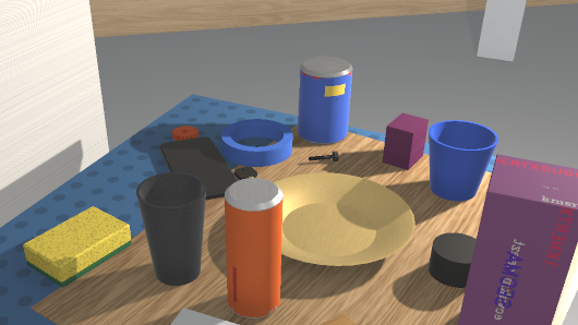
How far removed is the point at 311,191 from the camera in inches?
32.58

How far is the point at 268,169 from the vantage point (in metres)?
0.896

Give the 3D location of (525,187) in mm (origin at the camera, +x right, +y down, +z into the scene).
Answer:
(184, 20, 528)

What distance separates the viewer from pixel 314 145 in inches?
37.81

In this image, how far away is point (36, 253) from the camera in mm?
673

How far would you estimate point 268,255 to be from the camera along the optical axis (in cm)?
60.1

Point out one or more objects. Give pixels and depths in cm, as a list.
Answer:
- can [324, 99]: 92.4 cm
- phone [200, 164]: 88.8 cm
- cup [459, 165]: 80.4 cm

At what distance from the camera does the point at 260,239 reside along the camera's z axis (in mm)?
588

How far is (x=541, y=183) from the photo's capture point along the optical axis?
533mm

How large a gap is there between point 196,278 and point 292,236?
0.128 meters

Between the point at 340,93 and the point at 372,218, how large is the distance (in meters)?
0.214

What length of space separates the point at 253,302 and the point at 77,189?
0.340 meters

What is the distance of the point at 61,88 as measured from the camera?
3.655 feet

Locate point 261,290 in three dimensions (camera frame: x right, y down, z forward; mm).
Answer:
(-26, 121, 618)
